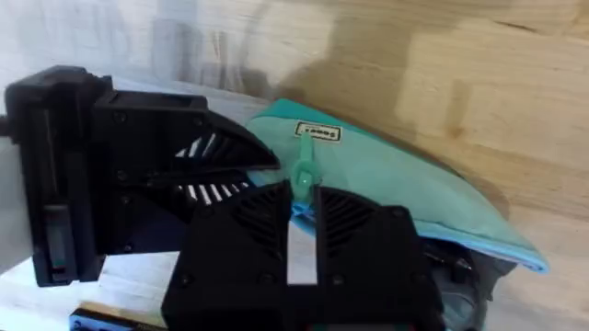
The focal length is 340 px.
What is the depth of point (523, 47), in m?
0.246
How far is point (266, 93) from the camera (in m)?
0.279
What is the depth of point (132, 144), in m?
0.160
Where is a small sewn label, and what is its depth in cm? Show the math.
Position in the image: (326, 132)
Edges: (295, 128), (342, 135)
Size in the image = √((342 − 295)² + (135 − 128)²) = 48 px
Physical size ≈ 3.2 cm
Distance from the camera = focal length × physical size ÷ size in the image = 340 × 3.2 ÷ 48 = 22.7 cm
